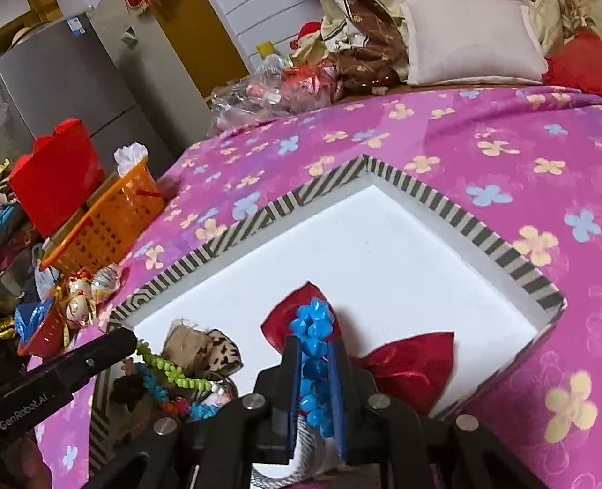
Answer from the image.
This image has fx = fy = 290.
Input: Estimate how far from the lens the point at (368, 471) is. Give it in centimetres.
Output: 10.9 cm
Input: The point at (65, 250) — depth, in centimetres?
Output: 38.6 cm
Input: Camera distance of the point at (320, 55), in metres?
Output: 0.817 m
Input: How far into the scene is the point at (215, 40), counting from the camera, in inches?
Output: 40.2 in
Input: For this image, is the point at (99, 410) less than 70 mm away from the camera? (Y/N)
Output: N
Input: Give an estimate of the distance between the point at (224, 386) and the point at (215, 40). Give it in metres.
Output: 1.379 m
